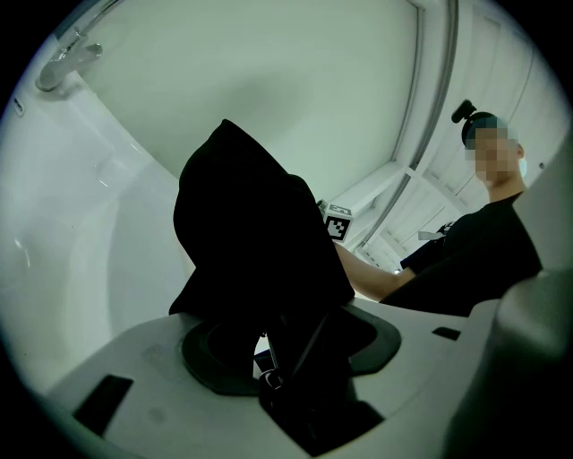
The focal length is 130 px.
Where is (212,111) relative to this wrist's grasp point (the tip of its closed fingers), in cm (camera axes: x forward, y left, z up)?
(19.8, 24.2, 41.8)

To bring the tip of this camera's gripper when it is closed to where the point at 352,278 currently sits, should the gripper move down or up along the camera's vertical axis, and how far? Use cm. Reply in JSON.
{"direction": "down", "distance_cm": 7.6}

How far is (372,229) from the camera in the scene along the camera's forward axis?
2875 mm

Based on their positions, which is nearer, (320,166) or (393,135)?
(320,166)

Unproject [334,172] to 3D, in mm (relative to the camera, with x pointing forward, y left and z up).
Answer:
(915, -338, 409)

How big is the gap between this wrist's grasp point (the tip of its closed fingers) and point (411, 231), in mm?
3031

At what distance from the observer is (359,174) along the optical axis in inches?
45.10

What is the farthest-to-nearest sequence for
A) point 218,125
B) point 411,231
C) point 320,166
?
point 411,231 > point 320,166 > point 218,125

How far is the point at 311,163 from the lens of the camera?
0.727m

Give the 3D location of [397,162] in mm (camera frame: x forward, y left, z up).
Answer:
(1262, -1305, 791)

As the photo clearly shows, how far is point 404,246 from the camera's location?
2473 millimetres

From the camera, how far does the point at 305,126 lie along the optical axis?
1.731 ft

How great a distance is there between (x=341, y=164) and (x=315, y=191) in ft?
0.905

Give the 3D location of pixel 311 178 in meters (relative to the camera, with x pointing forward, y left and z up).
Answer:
(0.832, -0.148, 0.321)

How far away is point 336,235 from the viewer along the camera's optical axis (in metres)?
0.283

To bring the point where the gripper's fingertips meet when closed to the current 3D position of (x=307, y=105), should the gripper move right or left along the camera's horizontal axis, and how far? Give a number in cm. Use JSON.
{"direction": "right", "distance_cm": 7.3}

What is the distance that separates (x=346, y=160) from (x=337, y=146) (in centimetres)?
19.9

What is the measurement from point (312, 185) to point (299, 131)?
15.96 inches

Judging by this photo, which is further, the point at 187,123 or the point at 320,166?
the point at 320,166

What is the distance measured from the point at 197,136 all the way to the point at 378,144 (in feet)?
4.323

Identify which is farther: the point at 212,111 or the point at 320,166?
the point at 320,166

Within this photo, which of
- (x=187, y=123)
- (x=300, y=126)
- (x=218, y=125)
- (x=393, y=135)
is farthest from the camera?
(x=393, y=135)

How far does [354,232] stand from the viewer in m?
2.157

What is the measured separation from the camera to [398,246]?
263.1 centimetres

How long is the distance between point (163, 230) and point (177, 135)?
1.005 feet

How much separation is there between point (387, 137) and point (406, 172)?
74.8 cm

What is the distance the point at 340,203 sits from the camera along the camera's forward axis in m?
1.206
